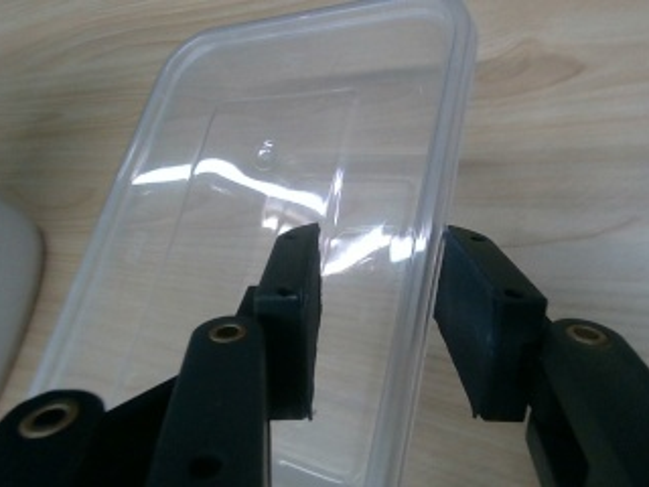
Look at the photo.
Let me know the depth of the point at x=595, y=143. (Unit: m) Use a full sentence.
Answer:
The z-distance from the camera to the point at x=595, y=143 is 0.151 m.
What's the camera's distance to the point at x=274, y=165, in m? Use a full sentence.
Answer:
The camera sees the point at x=274, y=165 at a depth of 0.215 m.
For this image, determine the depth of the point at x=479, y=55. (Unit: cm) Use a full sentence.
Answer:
From the lens, the point at x=479, y=55 is about 18.6 cm away.
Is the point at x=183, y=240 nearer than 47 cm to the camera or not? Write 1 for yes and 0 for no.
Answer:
1
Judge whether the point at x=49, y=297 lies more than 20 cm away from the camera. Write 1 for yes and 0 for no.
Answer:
1
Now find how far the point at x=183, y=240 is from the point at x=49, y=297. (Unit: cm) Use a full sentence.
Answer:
A straight line from the point at x=49, y=297 to the point at x=183, y=240 would be 9.6 cm long.
